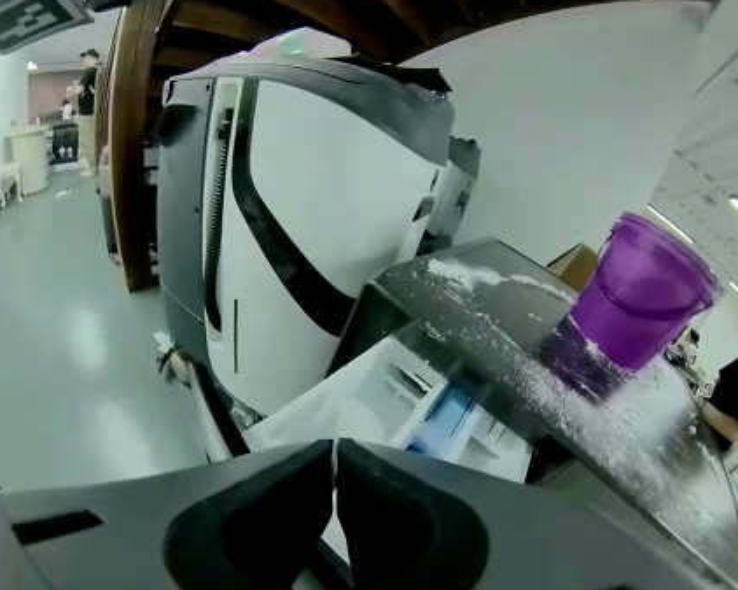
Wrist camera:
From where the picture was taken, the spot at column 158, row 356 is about 97.0 cm away.
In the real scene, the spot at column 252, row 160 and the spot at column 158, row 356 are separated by 107.7 cm, point to point.
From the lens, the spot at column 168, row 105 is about 40.2 cm away.
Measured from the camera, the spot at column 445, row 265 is 32.8 cm away.
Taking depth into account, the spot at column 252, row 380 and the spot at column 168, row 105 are 67.7 cm apart.
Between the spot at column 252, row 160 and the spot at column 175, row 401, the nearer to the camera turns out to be the spot at column 252, row 160.
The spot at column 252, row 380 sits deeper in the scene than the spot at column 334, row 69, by 26.4 cm.
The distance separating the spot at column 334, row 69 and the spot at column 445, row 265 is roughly 35.6 cm.
